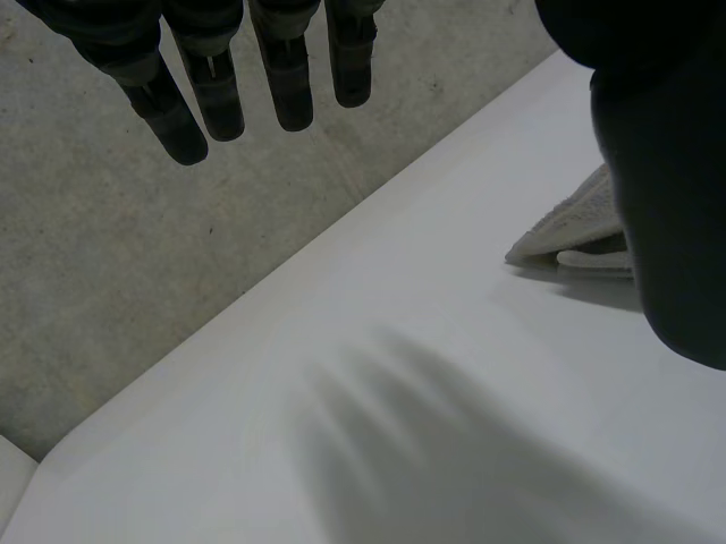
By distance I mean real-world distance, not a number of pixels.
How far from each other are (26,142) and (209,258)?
24.9 cm

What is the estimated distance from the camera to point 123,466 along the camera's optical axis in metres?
0.398

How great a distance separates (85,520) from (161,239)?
13.72 inches

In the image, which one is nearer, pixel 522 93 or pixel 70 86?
pixel 70 86

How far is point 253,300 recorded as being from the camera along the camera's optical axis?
23.31 inches

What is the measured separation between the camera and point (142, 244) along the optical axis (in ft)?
1.932

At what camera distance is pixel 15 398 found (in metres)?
0.560

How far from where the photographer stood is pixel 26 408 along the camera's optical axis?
56.7 centimetres

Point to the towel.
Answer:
[580,227]

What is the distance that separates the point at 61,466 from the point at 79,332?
0.165 metres

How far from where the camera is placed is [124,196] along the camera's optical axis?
572 millimetres

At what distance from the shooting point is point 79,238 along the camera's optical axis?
0.560 metres

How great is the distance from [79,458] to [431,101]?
68.3 centimetres

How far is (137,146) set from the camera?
568 millimetres

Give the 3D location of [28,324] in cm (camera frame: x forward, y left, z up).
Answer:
(55.3, 42.0, -6.1)

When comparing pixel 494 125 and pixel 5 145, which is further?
pixel 494 125

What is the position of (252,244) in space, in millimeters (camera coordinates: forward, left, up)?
(646, 162, 46)

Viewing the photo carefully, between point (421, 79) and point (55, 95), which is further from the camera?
point (421, 79)
